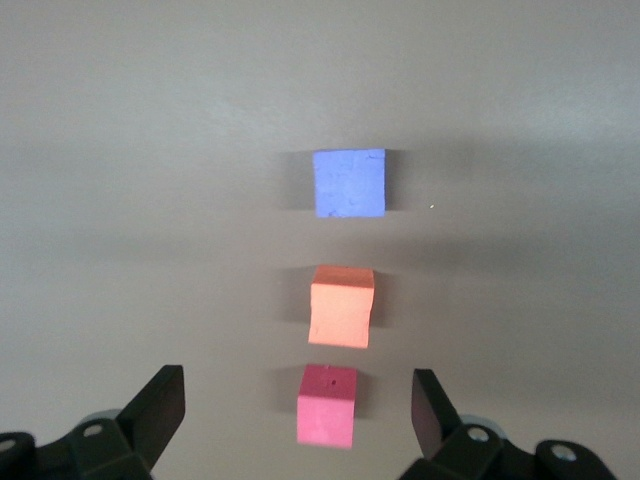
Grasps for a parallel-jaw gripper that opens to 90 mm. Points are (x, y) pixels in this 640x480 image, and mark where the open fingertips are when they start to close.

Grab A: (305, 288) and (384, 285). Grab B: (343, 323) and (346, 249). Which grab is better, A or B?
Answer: A

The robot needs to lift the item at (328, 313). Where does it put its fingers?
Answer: [[304, 299], [379, 307]]

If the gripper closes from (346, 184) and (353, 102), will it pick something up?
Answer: No

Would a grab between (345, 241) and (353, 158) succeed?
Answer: No

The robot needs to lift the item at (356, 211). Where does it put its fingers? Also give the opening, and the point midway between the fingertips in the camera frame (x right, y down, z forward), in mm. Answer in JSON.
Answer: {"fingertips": [[308, 180], [394, 179]], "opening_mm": 82, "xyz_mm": [26, -61, 368]}

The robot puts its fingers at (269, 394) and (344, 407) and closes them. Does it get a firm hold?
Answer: No

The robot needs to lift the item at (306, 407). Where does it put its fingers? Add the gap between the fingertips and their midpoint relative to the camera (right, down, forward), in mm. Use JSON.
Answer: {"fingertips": [[292, 399], [363, 406]], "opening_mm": 80, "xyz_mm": [5, 179, 436]}

